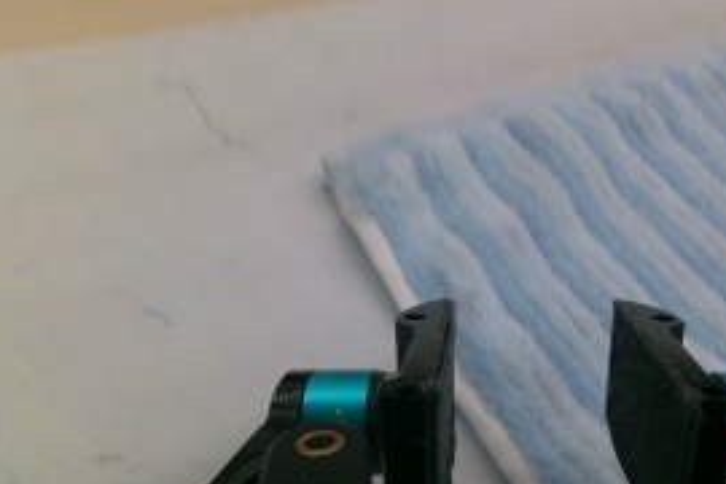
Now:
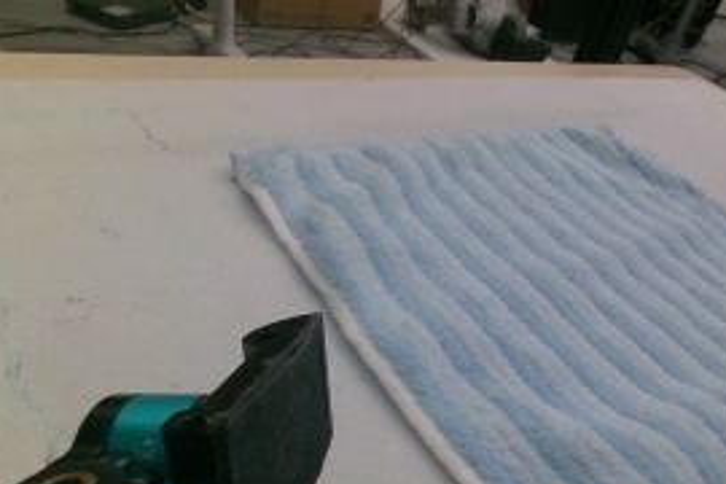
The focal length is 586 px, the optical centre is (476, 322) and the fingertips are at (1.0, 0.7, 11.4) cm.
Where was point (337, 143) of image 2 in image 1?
[469, 112]
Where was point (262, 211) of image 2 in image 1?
[372, 260]
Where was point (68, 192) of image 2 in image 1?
[102, 244]
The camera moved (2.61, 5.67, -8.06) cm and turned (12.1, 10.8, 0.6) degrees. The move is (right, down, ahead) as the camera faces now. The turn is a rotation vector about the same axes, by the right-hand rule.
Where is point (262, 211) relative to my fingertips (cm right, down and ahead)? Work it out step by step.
Same point in image 1: (372, 260)
Lens distortion: small
Corrected for the turn = (372, 260) rotated by (-12.1, -10.8, -0.6) degrees = (252, 386)
Shift in y = 386 - 211 = 175 px
Pixels from centre = 386 - 322 = 64 px
Depth = (focal length * move down - pixels from centre * move ahead) / shift = (586 * 5.67 - 64 * (-8.06)) / 175 = (3322.62 - (-515.84)) / 175 = 3838.46 / 175 = 21.9 cm
Right of the camera = (x - centre x) * depth / focal length = (262 - 476) * 21.9 / 586 = -8.0 cm
Down from the camera = (y - centre y) * depth / focal length = (211 - 322) * 21.9 / 586 = -4.1 cm
Offset = (right, down, depth) - fingertips = (-8.0, -4.1, 21.9) - (1.0, 0.7, 11.4) = (-9.0, -4.8, 10.5) cm
Between the fingers? no
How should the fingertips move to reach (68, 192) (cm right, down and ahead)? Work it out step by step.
Same point in image 1: (102, 244)
Lens distortion: small
Corrected for the turn = (102, 244) rotated by (-12.1, -10.8, -0.6) degrees = (-75, 371)
Shift in y = 371 - 192 = 179 px
Pixels from centre = 371 - 322 = 49 px
Depth = (focal length * move down - pixels from centre * move ahead) / shift = (586 * 5.67 - 49 * (-8.06)) / 179 = (3322.62 - (-394.94)) / 179 = 3717.56 / 179 = 20.8 cm
Right of the camera = (x - centre x) * depth / focal length = (68 - 476) * 20.8 / 586 = -14.5 cm
Down from the camera = (y - centre y) * depth / focal length = (192 - 322) * 20.8 / 586 = -4.6 cm
Offset = (right, down, depth) - fingertips = (-14.5, -4.6, 20.8) - (1.0, 0.7, 11.4) = (-15.5, -5.3, 9.4) cm
Between the fingers? no
